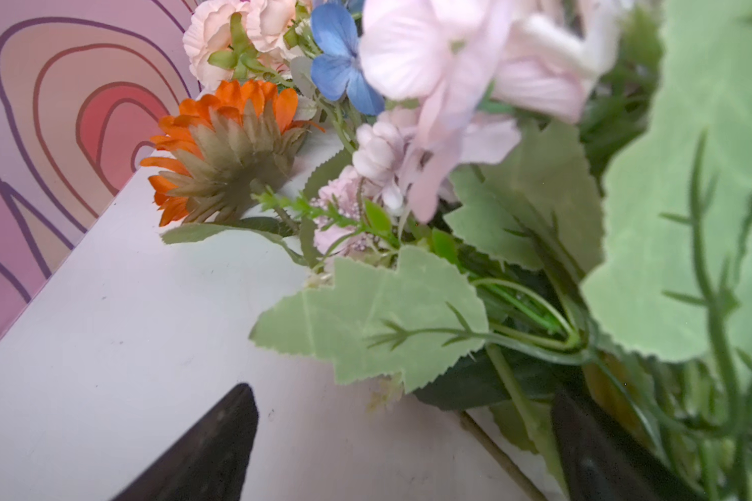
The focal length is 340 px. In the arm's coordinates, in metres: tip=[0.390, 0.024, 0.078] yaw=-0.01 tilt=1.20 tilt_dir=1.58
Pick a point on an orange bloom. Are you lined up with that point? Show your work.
Orange bloom: pixel (225, 145)
Where the gripper would land, going straight down: (408, 451)
Gap right in the image ≈ -0.094 m
Gap up in the image ≈ 0.123 m
Image right, in the arm's axes = (cos(yaw), sin(yaw)) = (cos(-0.01), sin(-0.01)) = (1.000, -0.010)
Image up, in the arm's axes = (-sin(yaw), cos(yaw)) = (0.010, 1.000)
Move = gap right × image right + gap up × image up = -0.094 × (1.000, -0.010) + 0.123 × (0.010, 1.000) = (-0.093, 0.124) m
New position = tip + move = (0.390, 0.024) + (-0.093, 0.124) = (0.297, 0.148) m
Distance to move = √((-0.093)² + 0.124²) = 0.155 m
Lined up (within 0.02 m)? 0.155 ≥ 0.02, so no
